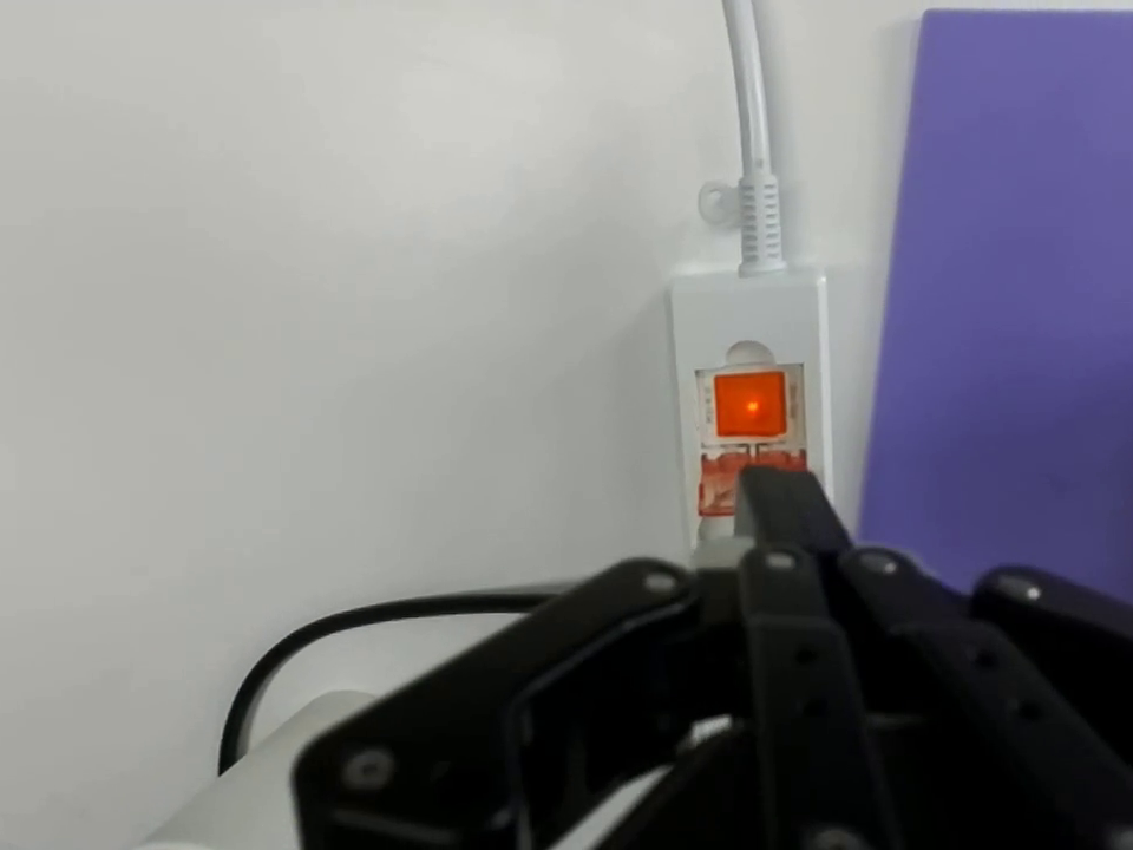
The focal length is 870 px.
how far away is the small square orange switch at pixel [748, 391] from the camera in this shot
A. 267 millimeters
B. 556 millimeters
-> A.
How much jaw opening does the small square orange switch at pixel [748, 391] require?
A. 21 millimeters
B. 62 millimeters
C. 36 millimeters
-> A.
